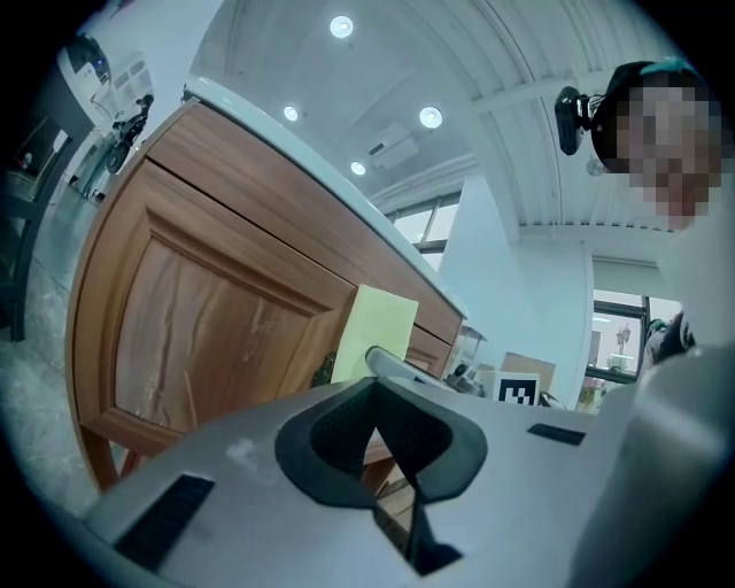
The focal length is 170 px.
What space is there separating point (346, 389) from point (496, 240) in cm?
329.6

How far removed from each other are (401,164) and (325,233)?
554.1cm

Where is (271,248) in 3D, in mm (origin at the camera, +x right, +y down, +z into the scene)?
(-89, -40, 140)

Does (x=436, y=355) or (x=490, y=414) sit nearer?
(x=490, y=414)

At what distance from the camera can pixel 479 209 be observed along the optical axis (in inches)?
115.78

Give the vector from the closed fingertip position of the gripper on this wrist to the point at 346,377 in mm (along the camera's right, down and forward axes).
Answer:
(-36, 42, 74)

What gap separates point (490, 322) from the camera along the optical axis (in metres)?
2.065

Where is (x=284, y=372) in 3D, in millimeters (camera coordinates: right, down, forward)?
(-90, 83, 161)

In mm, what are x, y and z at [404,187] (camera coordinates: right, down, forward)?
(1047, -3270, 4835)

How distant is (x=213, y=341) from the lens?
121 mm

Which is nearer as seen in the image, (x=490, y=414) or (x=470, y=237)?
(x=490, y=414)

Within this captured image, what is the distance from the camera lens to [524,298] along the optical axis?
1.854 metres

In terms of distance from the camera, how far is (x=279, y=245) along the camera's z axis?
0.144m

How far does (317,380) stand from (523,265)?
9.636ft

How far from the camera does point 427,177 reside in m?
4.157

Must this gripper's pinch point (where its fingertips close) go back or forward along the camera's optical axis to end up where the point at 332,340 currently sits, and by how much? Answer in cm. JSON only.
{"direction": "forward", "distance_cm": 7.6}

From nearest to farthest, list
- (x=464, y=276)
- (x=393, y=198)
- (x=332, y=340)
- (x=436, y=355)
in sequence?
(x=332, y=340) → (x=436, y=355) → (x=464, y=276) → (x=393, y=198)

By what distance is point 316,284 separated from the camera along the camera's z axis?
16.9 centimetres

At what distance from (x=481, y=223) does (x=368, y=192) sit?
4299 millimetres

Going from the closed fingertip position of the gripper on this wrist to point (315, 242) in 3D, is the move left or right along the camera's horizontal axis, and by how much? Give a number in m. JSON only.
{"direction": "left", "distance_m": 0.063}

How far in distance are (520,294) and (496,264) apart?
616 millimetres

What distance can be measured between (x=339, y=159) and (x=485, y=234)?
4.763 metres

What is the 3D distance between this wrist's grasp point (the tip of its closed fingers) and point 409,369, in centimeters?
6.4

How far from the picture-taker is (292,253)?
0.151 metres

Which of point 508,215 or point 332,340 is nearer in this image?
point 332,340

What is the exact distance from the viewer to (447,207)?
4.066 meters

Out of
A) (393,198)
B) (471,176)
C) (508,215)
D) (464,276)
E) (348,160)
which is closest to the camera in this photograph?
(508,215)
